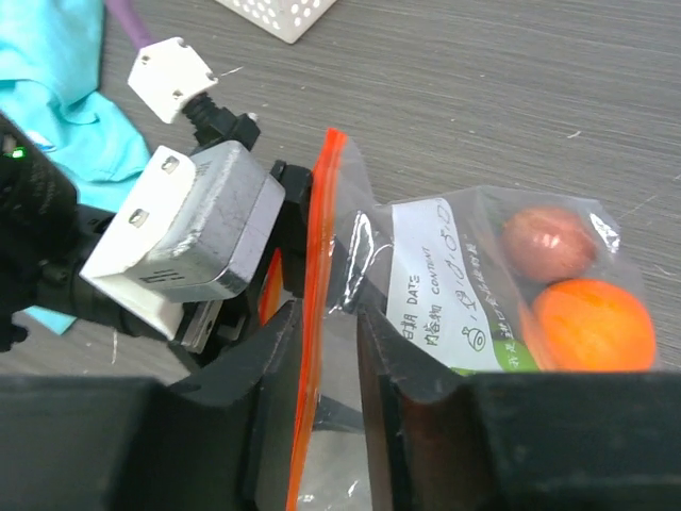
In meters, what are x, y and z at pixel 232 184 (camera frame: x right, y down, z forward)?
(-0.028, -0.021, 0.115)

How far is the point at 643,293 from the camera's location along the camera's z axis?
0.32 m

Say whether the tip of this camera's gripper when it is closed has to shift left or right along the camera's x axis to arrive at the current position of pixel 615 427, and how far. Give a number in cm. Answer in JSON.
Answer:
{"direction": "right", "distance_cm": 2.4}

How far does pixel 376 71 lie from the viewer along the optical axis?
0.42 metres

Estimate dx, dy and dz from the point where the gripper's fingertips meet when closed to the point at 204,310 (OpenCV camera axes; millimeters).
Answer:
(-48, 2, 12)

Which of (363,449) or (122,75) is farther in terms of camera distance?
(122,75)

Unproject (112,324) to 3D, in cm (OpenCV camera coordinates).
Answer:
(-10.4, 3.0, 19.4)

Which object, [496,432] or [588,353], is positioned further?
[588,353]

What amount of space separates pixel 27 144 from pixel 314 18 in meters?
0.38

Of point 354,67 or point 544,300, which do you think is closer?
point 544,300

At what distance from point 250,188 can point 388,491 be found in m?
0.09

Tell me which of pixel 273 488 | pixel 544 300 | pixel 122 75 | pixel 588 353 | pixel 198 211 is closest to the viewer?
pixel 273 488

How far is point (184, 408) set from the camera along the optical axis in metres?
0.04

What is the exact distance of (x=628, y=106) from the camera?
14.68 inches

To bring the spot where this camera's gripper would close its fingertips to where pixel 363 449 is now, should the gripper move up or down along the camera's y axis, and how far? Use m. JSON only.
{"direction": "down", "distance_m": 0.125}

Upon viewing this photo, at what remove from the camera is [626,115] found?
14.59 inches

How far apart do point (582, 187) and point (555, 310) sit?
13.2 cm

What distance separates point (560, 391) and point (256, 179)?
0.10 m

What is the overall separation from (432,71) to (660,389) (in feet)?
1.41

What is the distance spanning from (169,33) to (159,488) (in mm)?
543

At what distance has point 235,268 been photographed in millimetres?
114

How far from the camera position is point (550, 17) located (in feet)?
1.36

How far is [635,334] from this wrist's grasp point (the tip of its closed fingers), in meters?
0.22

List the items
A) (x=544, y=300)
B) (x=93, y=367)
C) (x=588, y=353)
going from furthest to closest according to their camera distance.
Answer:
(x=93, y=367) → (x=544, y=300) → (x=588, y=353)

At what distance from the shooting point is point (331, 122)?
0.41m

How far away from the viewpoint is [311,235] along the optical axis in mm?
198

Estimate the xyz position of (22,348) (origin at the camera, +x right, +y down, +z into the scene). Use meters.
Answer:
(-0.281, 0.080, 0.372)
